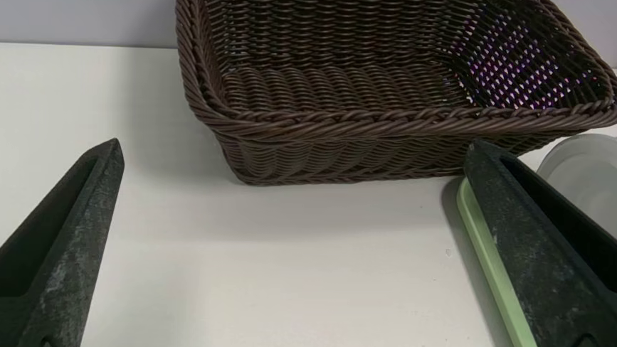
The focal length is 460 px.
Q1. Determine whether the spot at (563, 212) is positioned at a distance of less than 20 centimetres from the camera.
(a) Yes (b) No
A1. (a) Yes

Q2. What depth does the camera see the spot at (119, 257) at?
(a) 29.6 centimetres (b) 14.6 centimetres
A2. (a) 29.6 centimetres

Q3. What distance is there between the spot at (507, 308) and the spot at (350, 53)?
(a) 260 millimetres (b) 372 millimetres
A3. (a) 260 millimetres

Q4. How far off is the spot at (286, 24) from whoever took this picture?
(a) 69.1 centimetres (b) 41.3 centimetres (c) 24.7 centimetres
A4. (b) 41.3 centimetres

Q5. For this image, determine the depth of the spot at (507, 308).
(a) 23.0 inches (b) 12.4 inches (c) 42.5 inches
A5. (b) 12.4 inches

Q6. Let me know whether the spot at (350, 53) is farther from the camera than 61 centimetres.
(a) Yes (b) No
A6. (b) No

